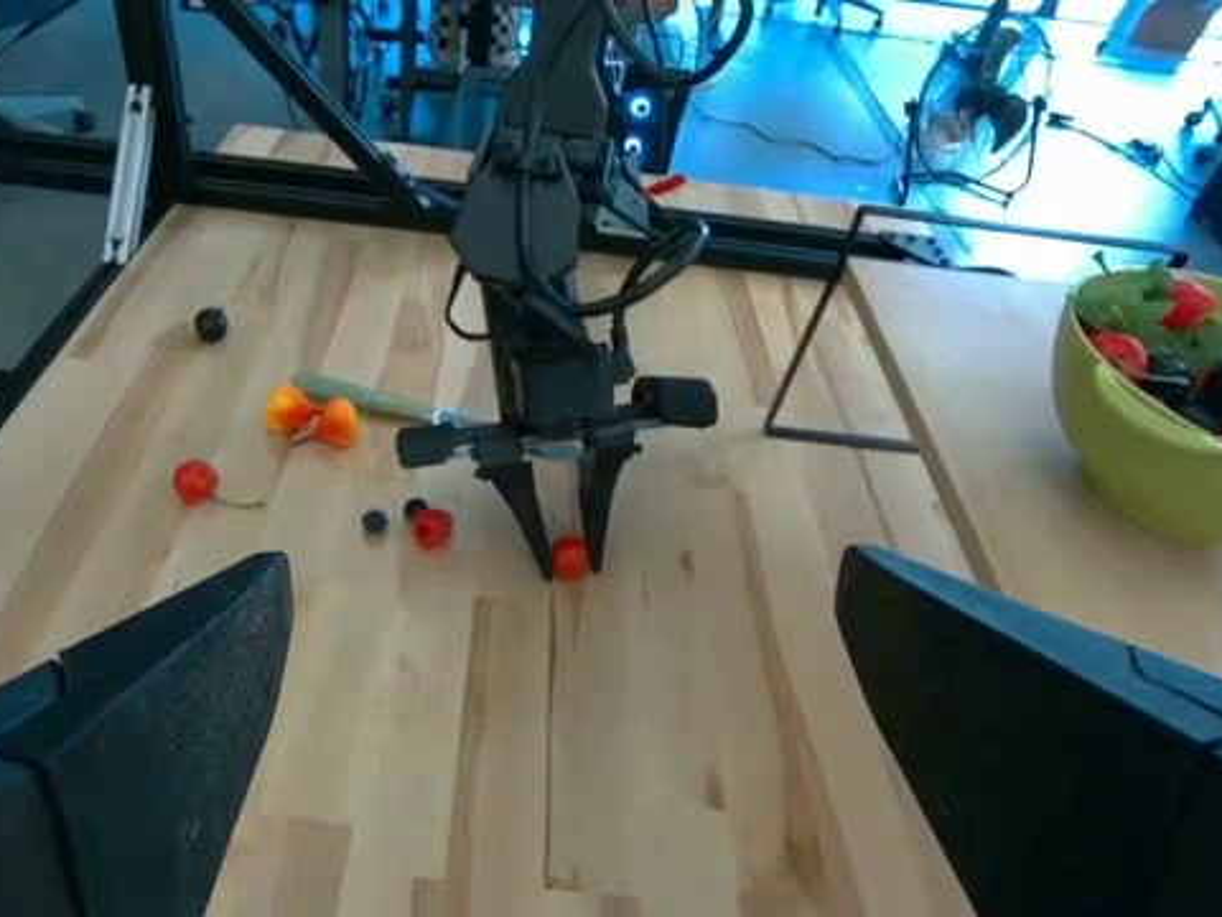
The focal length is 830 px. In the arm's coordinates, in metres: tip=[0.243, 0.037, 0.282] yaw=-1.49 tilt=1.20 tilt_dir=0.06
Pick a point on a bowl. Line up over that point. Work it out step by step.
Bowl: at (1205, 492)
Going straight down, the gripper lands: below the picture
Offset right in the picture ≈ 0.251 m
Offset up in the picture ≈ 0.147 m
Picture right, in the arm's axes = (cos(yaw), sin(yaw)) = (cos(-1.49), sin(-1.49)) = (0.081, -0.997)
Picture up, in the arm's axes = (-sin(yaw), cos(yaw)) = (0.997, 0.081)
Move = offset right × picture right + offset up × picture up = 0.251 × (0.081, -0.997) + 0.147 × (0.997, 0.081) = (0.167, -0.238) m
Target = tip + move = (0.243, 0.037) + (0.167, -0.238) = (0.410, -0.201) m
Distance to move = √(0.167² + (-0.238)²) = 0.291 m
Lined up to begin with (within 0.02 m)? 0.291 ≥ 0.02, so no
